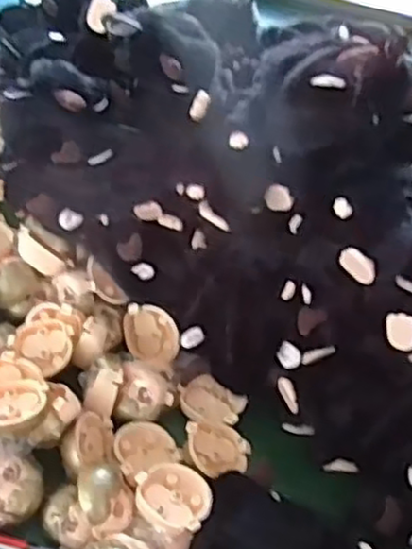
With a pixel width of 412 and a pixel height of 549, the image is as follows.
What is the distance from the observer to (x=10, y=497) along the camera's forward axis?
43.6 cm

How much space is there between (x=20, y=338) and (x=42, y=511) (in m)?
0.134

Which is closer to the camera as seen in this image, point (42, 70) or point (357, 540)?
point (357, 540)

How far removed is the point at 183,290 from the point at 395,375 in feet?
0.545

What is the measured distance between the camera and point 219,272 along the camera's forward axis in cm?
51.7

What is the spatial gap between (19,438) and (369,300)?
0.844 feet

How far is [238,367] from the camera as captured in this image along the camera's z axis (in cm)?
51.5

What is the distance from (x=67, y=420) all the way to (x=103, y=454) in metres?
0.048

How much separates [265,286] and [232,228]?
0.188 feet

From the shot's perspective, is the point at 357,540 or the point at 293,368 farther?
the point at 293,368

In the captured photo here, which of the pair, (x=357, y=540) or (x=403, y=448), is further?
(x=403, y=448)

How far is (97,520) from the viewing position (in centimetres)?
42.8

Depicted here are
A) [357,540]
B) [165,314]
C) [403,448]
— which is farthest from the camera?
[165,314]

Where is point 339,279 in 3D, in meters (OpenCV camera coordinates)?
(0.092, 0.004, 0.489)

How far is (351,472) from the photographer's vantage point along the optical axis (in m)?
0.503

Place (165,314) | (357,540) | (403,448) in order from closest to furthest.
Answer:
(357,540), (403,448), (165,314)

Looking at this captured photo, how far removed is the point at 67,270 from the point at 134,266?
0.187 feet

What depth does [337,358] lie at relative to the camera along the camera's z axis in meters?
0.504

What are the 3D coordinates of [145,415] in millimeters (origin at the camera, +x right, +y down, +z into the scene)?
(-45, 105, 503)

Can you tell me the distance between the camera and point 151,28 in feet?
1.708

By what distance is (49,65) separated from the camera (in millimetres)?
499

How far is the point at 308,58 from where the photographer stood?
498mm

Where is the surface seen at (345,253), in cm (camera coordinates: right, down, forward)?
(9.4, -1.3, 48.0)
